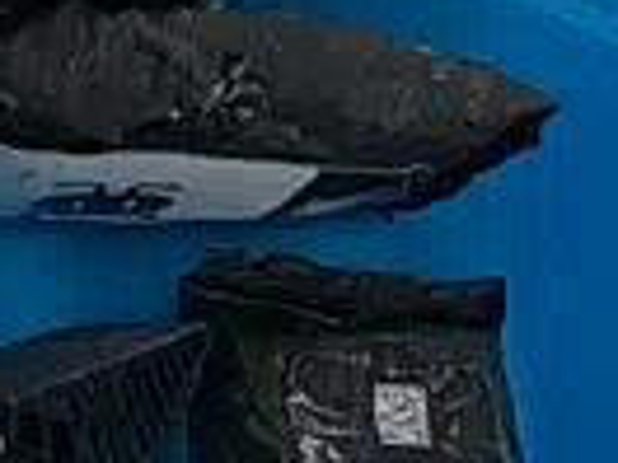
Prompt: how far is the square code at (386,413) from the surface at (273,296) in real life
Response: about 3.5cm

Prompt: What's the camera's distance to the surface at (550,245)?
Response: about 27.8cm

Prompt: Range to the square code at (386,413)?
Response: about 22.3cm

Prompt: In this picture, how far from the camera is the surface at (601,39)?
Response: about 26.1cm

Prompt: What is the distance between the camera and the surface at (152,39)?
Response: about 17.5cm

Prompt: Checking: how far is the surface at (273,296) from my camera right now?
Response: about 22.1cm

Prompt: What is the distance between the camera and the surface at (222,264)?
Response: about 22.6cm

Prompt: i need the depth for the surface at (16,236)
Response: about 22.4cm

